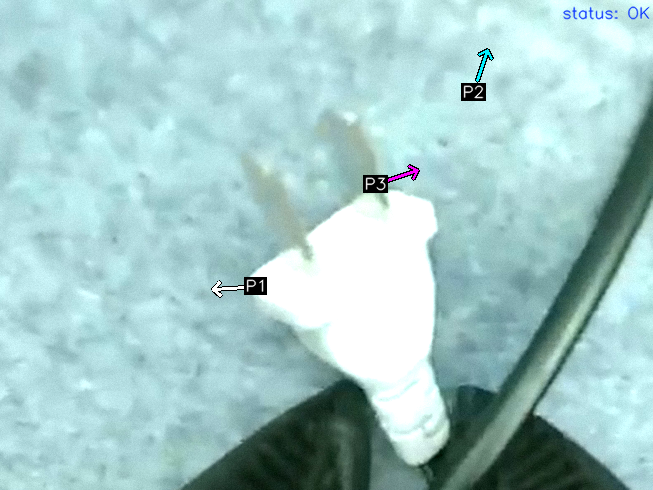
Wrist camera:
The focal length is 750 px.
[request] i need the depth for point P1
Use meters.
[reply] 0.116 meters.
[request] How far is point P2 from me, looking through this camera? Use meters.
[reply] 0.096 meters.
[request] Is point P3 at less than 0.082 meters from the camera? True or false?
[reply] False.
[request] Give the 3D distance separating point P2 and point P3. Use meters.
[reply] 0.019 meters.
